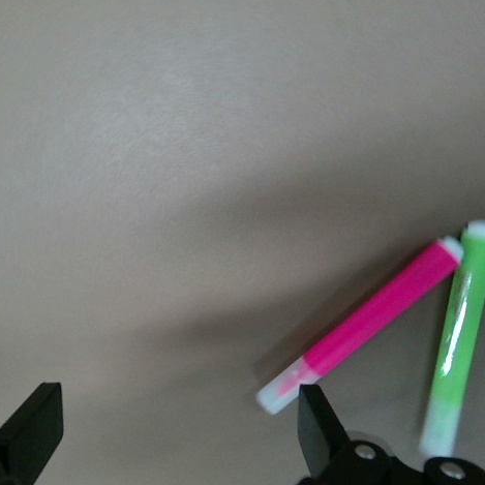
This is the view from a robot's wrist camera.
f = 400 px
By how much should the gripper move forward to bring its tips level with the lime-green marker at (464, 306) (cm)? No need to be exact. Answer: 4
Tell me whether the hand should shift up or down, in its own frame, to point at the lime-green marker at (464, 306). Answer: up
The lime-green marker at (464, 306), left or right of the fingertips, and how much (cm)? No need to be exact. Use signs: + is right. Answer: +14
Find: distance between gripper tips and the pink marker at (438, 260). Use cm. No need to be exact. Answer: 14
